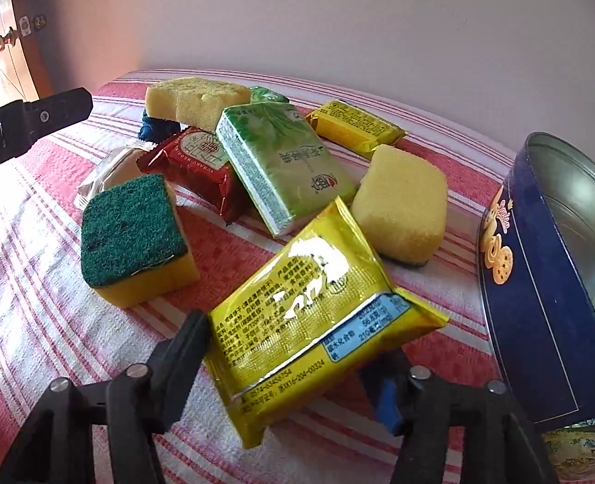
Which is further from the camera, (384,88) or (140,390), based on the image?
(384,88)

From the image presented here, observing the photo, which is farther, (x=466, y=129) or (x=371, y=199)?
(x=466, y=129)

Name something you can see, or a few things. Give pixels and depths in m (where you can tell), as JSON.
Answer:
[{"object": "green-topped sponge", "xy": [136, 239], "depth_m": 0.112}, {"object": "beige wrapper", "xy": [109, 177], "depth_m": 0.154}, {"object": "pale yellow sponge", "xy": [193, 101], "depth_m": 0.151}, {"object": "red packet", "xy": [196, 167], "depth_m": 0.141}, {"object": "green tissue pack", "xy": [283, 165], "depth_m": 0.128}, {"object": "blue cookie tin", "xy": [549, 294]}]

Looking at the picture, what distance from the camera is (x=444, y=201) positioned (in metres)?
0.135

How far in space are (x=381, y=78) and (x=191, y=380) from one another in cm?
33.8

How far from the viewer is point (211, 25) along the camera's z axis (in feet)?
0.984

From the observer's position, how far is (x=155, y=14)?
304 millimetres

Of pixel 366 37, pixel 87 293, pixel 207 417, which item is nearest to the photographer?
pixel 207 417

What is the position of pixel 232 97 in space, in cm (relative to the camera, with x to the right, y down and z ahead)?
(-3.9, -8.9, 15.6)

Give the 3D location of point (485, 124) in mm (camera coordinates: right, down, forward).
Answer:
(223, -136, 257)

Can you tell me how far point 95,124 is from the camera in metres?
0.249

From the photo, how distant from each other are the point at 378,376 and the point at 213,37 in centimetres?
43.4

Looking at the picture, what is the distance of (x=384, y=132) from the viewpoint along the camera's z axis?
0.195 meters

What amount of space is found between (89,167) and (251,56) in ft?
0.847

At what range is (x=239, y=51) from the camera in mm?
321

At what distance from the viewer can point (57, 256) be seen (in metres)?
0.134

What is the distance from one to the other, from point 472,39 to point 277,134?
0.853 ft

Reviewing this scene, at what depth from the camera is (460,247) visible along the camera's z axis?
0.504 ft
